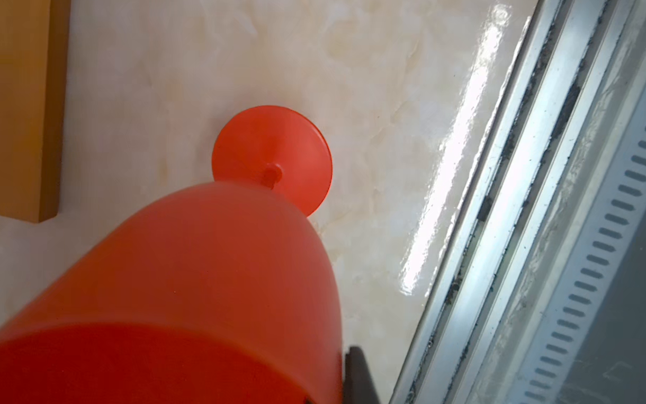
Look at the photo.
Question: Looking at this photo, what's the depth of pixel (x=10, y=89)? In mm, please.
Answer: It's 259 mm away.

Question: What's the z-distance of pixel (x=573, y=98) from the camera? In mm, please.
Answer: Pixel (x=573, y=98) sits about 250 mm away.

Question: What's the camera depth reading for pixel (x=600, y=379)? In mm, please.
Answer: Approximately 301 mm.

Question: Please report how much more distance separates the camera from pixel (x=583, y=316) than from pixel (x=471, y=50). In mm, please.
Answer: Estimated 44 mm.

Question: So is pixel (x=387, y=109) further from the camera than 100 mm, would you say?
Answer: Yes

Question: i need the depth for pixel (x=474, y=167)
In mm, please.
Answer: 267 mm, roughly.

